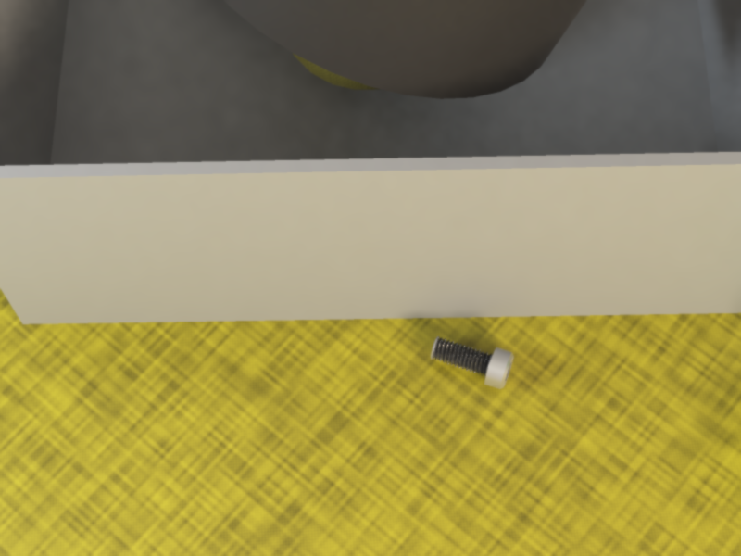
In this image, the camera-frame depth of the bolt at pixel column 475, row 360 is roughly 0.556m.
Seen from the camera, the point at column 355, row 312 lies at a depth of 0.573m.
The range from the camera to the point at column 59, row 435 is 0.561m.
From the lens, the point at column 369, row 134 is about 0.614m away.
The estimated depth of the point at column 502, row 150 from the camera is 0.609m.
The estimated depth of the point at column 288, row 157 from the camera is 0.611m.
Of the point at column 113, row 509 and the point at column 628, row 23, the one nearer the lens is the point at column 113, row 509.
